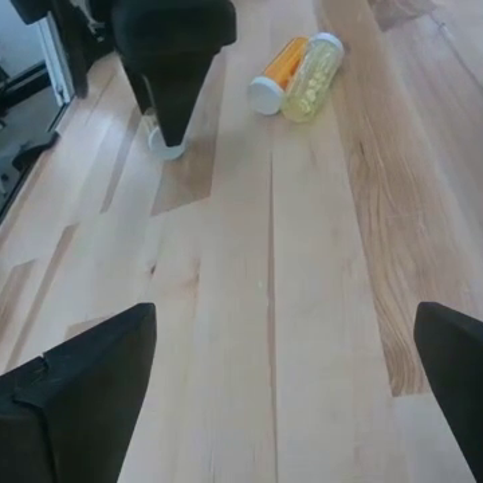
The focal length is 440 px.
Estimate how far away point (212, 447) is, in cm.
17.1
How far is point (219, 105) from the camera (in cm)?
35.6
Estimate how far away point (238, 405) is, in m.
0.178
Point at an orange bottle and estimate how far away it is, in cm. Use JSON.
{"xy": [266, 91], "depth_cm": 29.4}
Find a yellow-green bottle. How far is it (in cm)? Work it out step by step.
Location: (307, 89)
Endpoints: (298, 71), (330, 86)
Span in the image = √((330 - 298)² + (86 - 71)²) = 35 px
True span ≈ 2.4 cm
Depth = focal length × true span / span in the image = 440 × 2.4 / 35 = 30.2 cm
